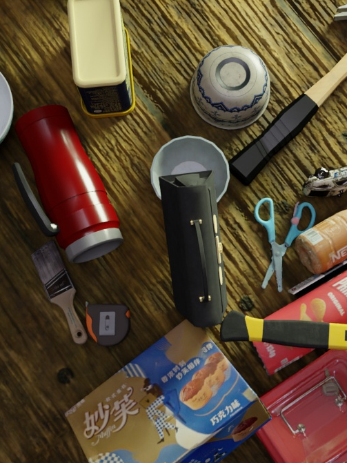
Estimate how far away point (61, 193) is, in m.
0.791
